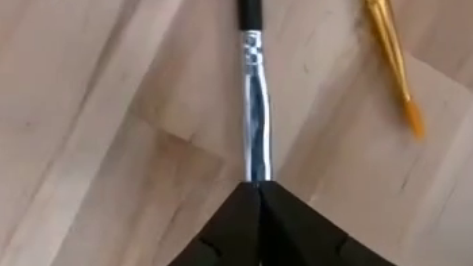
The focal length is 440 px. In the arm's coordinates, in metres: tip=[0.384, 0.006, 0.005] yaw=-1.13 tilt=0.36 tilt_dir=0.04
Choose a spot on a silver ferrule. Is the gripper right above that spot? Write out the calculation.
Silver ferrule: at (257, 100)
Going straight down, the gripper lands at: (255, 188)
Offset right in the image ≈ -0.001 m
Offset up in the image ≈ 0.024 m
Image right, in the arm's axes = (cos(yaw), sin(yaw)) = (cos(-1.13), sin(-1.13)) = (0.427, -0.904)
Image up, in the arm's axes = (-sin(yaw), cos(yaw)) = (0.904, 0.427)
Move = offset right · image right + offset up · image up = -0.001 · (0.427, -0.904) + 0.024 · (0.904, 0.427) = (0.021, 0.011) m
New position = tip + move = (0.384, 0.006) + (0.021, 0.011) = (0.405, 0.017) m
Length of the move = √(0.021² + 0.011²) = 0.024 m
Lined up (within 0.02 m)? 0.024 ≥ 0.02, so no
